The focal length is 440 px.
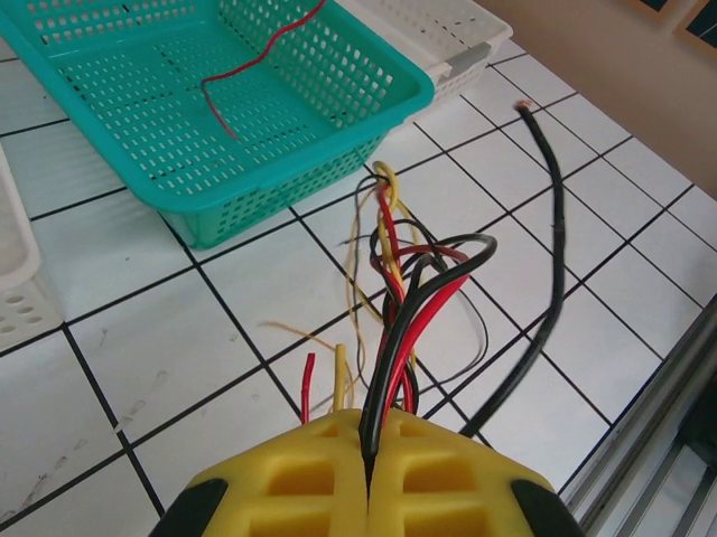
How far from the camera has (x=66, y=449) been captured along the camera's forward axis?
0.27m

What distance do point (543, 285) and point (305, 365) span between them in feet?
0.80

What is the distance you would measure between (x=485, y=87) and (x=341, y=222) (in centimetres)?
32.8

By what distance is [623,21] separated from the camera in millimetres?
614

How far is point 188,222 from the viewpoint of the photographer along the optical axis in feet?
1.01

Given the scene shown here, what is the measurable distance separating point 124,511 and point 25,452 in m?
0.07

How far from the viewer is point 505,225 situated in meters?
0.46

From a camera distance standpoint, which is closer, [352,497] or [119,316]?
[352,497]

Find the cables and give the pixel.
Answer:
(394, 279)

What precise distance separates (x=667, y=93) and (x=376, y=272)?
1.755 ft

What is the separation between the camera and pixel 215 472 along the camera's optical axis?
0.07 m

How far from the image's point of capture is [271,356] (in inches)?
12.86

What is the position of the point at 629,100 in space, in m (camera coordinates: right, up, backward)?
(0.403, 0.253, -0.648)

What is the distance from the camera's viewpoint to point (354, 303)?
1.200 ft

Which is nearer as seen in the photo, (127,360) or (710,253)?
(127,360)

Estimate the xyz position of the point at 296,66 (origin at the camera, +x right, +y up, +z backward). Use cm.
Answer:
(-6.3, 21.5, -46.3)

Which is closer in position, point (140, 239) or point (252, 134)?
point (140, 239)

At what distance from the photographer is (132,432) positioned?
0.917 feet
